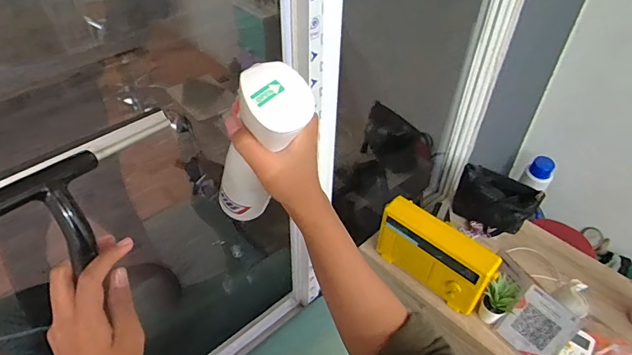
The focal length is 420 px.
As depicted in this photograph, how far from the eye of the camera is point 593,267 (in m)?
1.315

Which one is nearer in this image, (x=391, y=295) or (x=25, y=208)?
(x=391, y=295)

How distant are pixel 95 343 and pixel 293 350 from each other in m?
1.018

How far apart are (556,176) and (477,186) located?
0.864 m

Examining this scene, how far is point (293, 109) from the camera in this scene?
0.985 ft

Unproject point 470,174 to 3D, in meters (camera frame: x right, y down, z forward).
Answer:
(0.505, -0.010, 1.366)

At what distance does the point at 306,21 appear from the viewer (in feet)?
2.264

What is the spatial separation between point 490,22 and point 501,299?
799 mm

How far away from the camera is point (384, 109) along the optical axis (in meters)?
1.744

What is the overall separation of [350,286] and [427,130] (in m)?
2.279

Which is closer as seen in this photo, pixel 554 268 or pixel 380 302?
pixel 380 302

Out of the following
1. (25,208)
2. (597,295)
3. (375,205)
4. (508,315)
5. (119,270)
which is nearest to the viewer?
(119,270)

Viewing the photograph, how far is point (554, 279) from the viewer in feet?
4.127

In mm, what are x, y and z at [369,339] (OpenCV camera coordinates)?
(52, 157, 406)

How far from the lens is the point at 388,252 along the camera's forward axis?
3.526ft

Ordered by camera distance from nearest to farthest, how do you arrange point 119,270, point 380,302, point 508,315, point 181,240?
point 119,270
point 380,302
point 508,315
point 181,240

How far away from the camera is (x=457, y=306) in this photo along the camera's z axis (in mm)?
992

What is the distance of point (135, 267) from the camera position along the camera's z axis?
5.460 feet

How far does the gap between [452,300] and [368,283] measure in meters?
0.678

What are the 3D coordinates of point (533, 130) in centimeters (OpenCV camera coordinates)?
(102.0, -22.0, 195.8)

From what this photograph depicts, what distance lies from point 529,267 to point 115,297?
1.270 meters

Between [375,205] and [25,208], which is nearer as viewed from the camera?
[375,205]

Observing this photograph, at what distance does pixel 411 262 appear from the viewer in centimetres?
103.4
